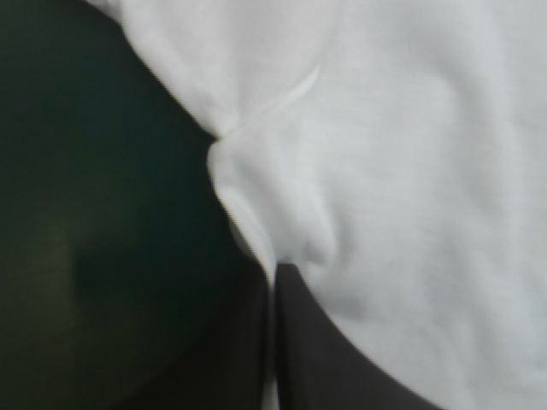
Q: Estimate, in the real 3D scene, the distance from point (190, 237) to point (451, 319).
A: 84 millimeters
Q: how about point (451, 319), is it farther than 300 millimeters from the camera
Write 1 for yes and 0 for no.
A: 0
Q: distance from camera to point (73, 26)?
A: 114 millimeters
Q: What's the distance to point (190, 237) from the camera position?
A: 123 millimeters
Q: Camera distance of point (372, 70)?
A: 125 millimeters
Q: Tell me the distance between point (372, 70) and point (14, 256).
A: 115 millimeters
